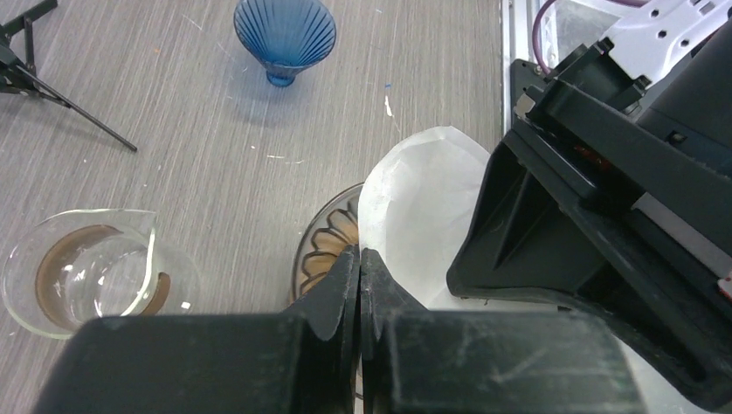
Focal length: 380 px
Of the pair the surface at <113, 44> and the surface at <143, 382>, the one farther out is the surface at <113, 44>.
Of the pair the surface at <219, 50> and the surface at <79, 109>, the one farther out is the surface at <219, 50>.
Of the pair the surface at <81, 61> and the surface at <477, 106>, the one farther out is the surface at <477, 106>.
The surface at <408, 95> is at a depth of 46.5 centimetres.
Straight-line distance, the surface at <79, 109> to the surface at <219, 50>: 15.5 centimetres.
